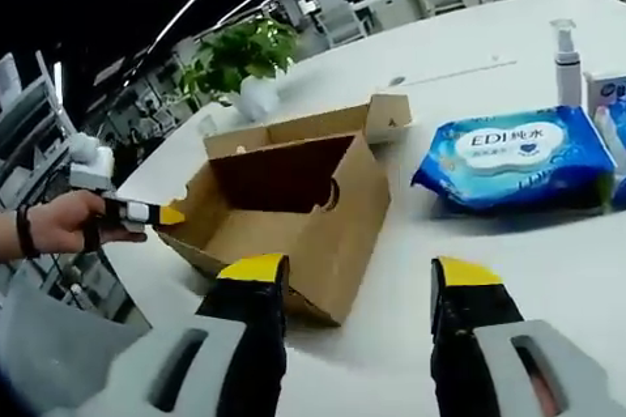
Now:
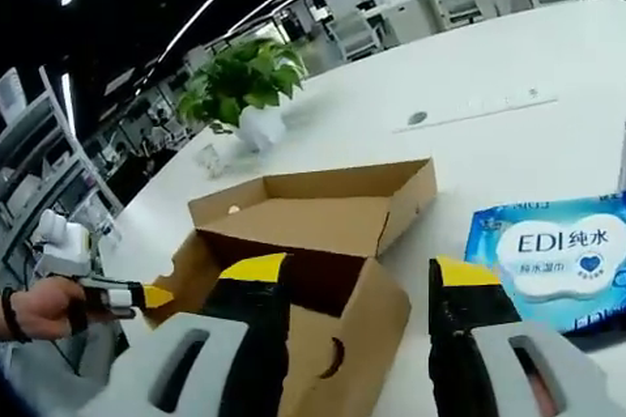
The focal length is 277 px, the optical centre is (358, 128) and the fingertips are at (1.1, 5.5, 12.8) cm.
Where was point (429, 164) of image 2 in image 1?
[405, 100]
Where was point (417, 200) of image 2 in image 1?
[392, 115]
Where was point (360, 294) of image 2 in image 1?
[350, 157]
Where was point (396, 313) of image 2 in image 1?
[379, 192]
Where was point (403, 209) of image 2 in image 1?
[380, 115]
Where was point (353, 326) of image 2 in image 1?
[345, 178]
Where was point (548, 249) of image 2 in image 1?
[494, 142]
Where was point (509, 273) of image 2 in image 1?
[464, 159]
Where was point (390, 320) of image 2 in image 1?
[374, 198]
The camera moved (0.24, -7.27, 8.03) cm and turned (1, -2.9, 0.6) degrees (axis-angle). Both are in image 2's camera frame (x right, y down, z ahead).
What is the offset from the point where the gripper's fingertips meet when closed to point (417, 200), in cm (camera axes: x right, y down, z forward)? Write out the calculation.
In image 1: (392, 115)
Lens distortion: small
Corrected for the turn = (392, 115) rotated by (-1, 2.9, -0.6) degrees = (406, 119)
Shift in y = 119 - 200 = -81 px
Pixels from centre = 119 - 128 = -9 px
Depth = (focal length * move down - pixels from centre * move ahead) / shift = (277 * (-7.27) - (-9) * 8.03) / (-81) = (-2013.79 - (-72.27)) / (-81) = -1941.52 / (-81) = 24.0 cm
Right of the camera: about 5.3 cm
Down from the camera: about 6.5 cm
Offset = (right, down, depth) - fingertips = (5.3, 6.5, 24.0) - (1.1, 5.5, 12.8) = (4.2, 1.0, 11.2) cm
If I closed now, would that point be between the fingertips? no
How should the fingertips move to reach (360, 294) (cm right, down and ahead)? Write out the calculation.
In image 1: (350, 157)
Lens distortion: too large to triangulate
Estimated depth: about 15.2 cm
Right of the camera: about 0.1 cm
Down from the camera: about 10.5 cm
Offset = (right, down, depth) - fingertips = (0.1, 10.5, 15.2) - (1.1, 5.5, 12.8) = (-1.0, 5.0, 2.4) cm
If I closed now, would that point be between the fingertips? no
